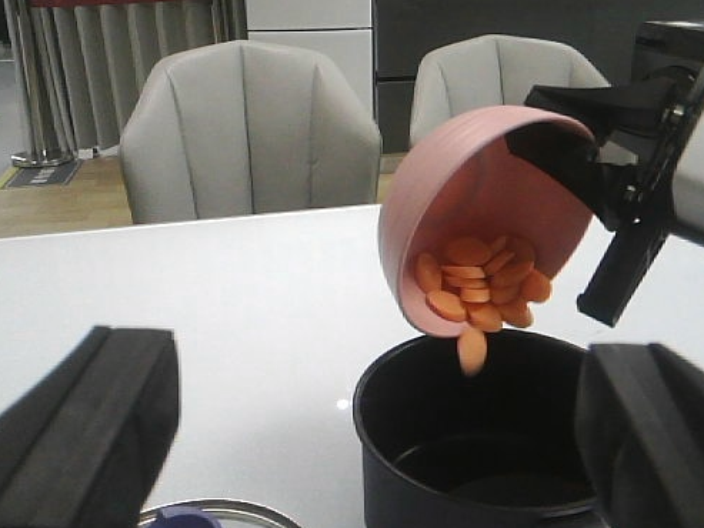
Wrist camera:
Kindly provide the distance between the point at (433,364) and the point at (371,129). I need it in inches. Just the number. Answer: 36.7
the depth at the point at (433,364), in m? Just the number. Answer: 0.488
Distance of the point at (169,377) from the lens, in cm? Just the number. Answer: 10.2
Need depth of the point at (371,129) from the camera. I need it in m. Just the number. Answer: 1.358
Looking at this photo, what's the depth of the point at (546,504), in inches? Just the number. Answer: 17.9
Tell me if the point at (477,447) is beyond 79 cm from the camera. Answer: Nope
